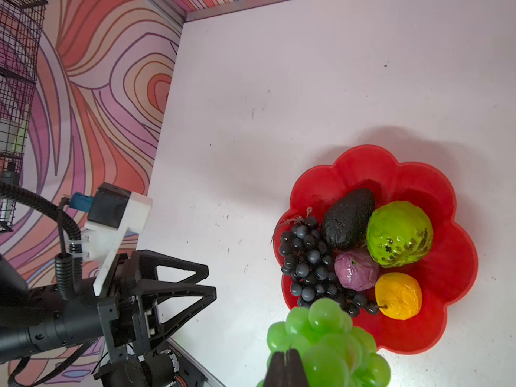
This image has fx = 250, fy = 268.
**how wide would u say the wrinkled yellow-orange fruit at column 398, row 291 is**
Somewhere near 5.2 cm.

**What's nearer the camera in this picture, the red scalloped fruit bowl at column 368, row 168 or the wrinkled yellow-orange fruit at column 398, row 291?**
It's the wrinkled yellow-orange fruit.

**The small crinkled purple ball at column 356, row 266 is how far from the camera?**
31.8 cm, roughly.

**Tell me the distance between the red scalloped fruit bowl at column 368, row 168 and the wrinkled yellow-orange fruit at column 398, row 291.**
Straight line: 15.6 cm.

